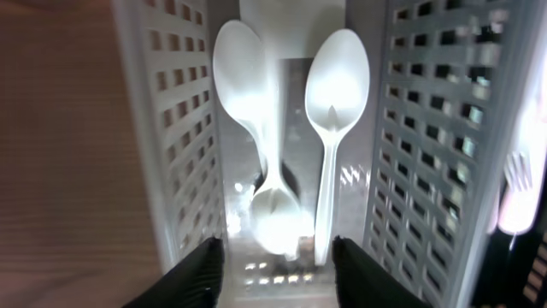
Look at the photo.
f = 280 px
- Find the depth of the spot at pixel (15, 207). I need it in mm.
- 197 mm
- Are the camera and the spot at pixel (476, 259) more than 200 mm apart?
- no
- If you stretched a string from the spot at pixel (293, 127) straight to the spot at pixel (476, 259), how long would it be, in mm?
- 117 mm
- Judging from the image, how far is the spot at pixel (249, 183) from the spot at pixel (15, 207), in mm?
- 169 mm
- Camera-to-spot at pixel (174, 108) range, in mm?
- 110 mm
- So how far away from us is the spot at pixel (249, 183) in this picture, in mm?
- 196 mm
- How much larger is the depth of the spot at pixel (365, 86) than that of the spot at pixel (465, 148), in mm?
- 60 mm
